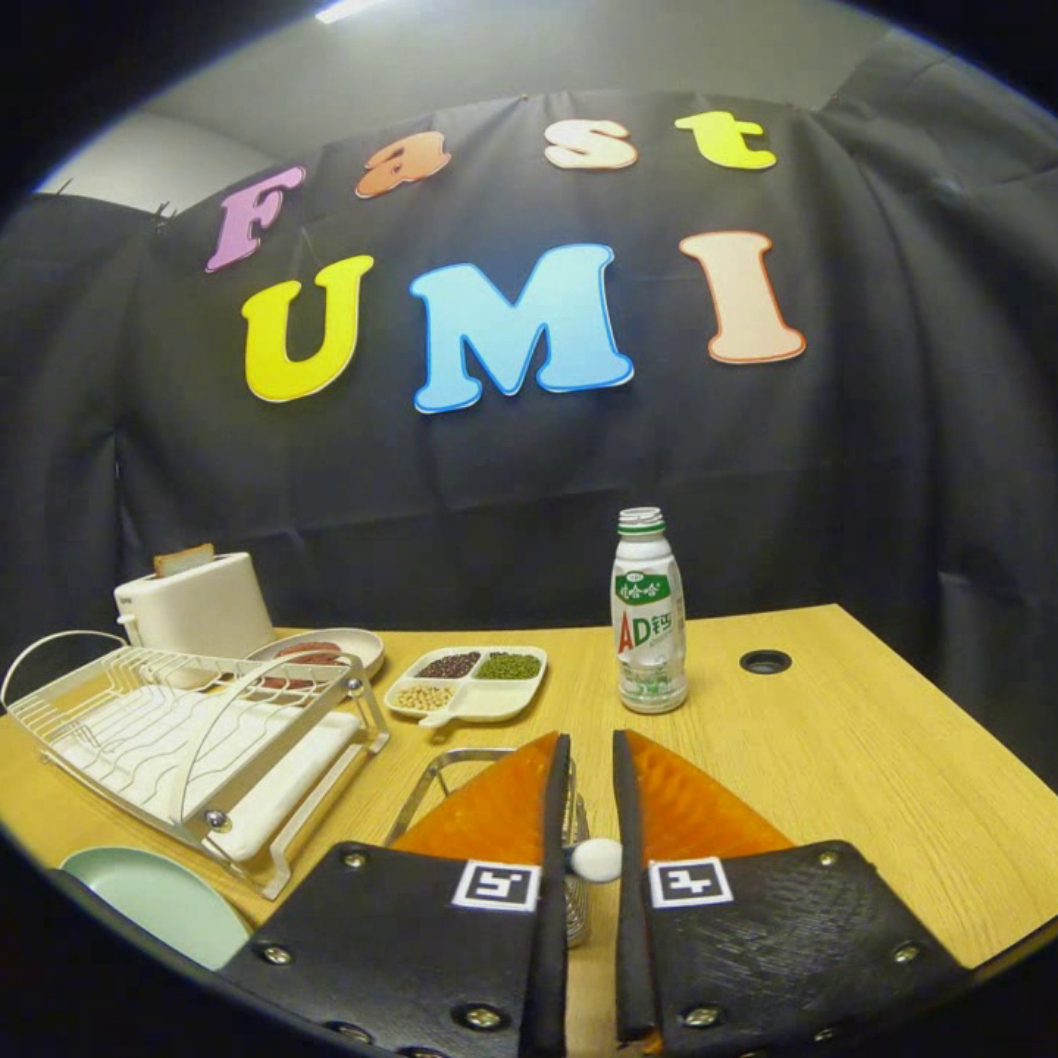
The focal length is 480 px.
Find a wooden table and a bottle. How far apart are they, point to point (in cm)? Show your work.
Wooden table: at (864, 763), depth ≈ 27.5 cm
Bottle: at (648, 609), depth ≈ 38.1 cm
Difference in the image plane ≈ 19.4 cm
Depth difference = 38.1 - 27.5 = 10.6 cm
Straight-line distance = sqrt(difference in the image plane^2 + depth difference^2) = sqrt(19.4^2 + 10.6^2) = 22.1 cm
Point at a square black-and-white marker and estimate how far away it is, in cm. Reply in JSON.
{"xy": [497, 886], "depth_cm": 6.0}
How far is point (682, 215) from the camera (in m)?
0.63
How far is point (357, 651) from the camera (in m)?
0.57
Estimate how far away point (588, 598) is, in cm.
74.9
